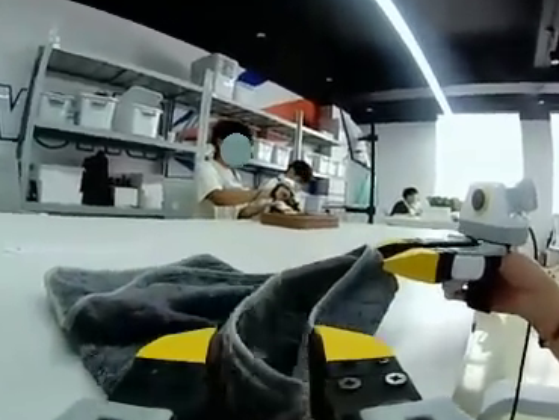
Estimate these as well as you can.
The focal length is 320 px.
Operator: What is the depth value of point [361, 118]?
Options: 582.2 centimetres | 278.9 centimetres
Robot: 582.2 centimetres
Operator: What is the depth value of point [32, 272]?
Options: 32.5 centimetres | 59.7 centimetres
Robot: 32.5 centimetres
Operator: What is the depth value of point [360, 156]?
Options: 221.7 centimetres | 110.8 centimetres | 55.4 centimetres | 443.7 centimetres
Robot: 221.7 centimetres
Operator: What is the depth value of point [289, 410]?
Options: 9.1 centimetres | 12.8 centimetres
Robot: 12.8 centimetres
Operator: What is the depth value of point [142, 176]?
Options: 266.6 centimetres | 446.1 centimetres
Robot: 266.6 centimetres
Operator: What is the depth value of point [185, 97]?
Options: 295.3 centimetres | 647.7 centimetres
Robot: 295.3 centimetres
